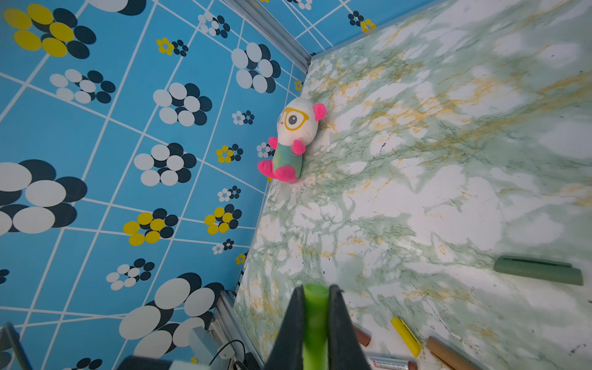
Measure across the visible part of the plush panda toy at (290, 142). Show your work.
Real size: about 18.5 cm
Edges: (275, 178), (308, 100)
Size in pixels = sqrt((308 - 275)^2 + (178 - 100)^2) = 85 px
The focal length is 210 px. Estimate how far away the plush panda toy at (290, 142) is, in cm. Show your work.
Distance from the camera = focal length * real size / size in pixels = 210 * 18.5 / 85 = 45.7 cm
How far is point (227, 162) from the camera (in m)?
0.58
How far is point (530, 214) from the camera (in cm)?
21.3
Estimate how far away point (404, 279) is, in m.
0.28
